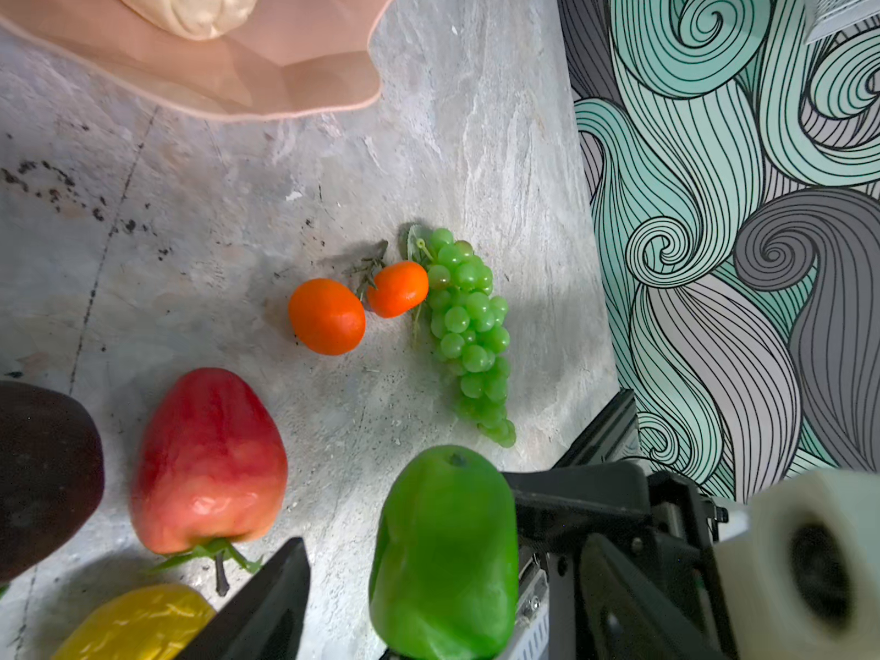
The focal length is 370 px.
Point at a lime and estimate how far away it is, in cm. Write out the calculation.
Position in the image: (446, 549)
Edge pixels: (374, 552), (518, 552)
Size in pixels = 518 - 374 = 144 px
True size ≈ 4.1 cm
Depth = focal length × true size / size in pixels = 370 × 4.1 / 144 = 10.5 cm
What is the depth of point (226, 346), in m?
0.194
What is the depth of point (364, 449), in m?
0.250
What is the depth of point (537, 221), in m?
0.472
